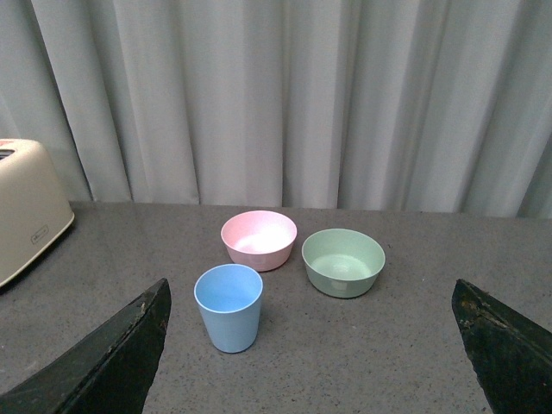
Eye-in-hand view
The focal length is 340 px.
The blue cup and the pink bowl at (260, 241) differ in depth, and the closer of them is the blue cup.
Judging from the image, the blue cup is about 4 in long.
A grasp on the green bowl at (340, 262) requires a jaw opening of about 4 in.
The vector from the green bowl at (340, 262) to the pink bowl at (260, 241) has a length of 5 in.
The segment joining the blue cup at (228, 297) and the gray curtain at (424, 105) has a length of 20 in.
